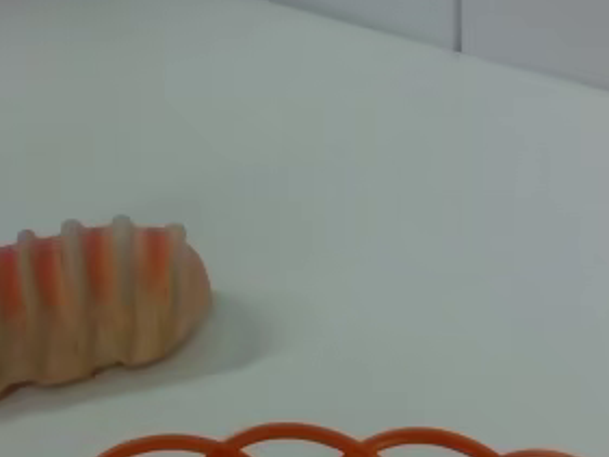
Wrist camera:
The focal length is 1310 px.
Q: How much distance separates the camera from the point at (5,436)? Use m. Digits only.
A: 0.403
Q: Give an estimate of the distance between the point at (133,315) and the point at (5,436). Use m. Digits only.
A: 0.057
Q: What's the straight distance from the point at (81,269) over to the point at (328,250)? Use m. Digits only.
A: 0.113
